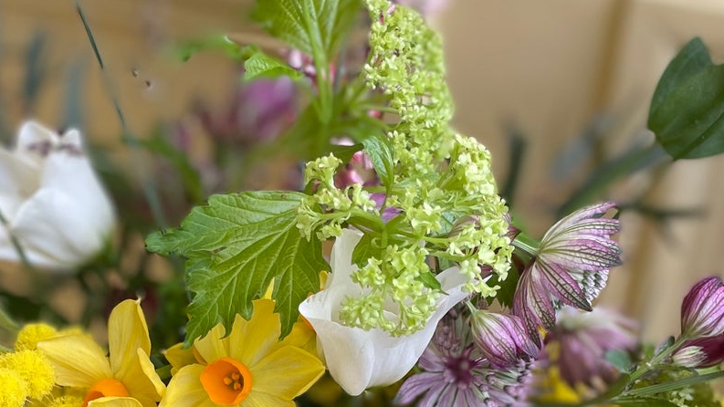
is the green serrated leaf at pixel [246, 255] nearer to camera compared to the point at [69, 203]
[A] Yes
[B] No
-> A
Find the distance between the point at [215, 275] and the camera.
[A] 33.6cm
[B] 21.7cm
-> A
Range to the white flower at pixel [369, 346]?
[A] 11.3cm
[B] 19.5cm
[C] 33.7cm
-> C
